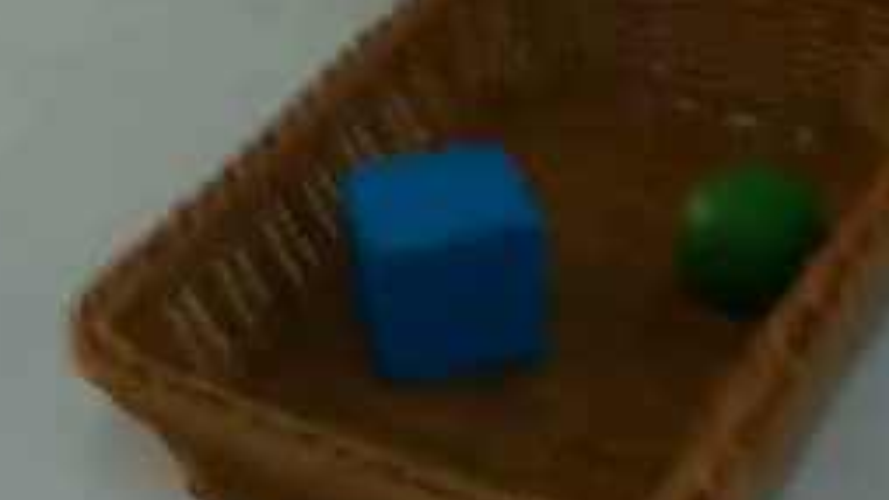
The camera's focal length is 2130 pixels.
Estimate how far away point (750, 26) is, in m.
0.730
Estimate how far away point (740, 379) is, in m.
0.571
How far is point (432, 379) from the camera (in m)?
0.646
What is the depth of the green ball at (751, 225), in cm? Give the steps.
True span: about 4.6 cm
Opposite edges: (700, 298), (789, 172)
Span in pixels = sqrt((789 - 700)^2 + (298 - 172)^2) = 154 px
Depth = focal length * true span / span in pixels = 2130 * 4.6 / 154 = 63.6 cm
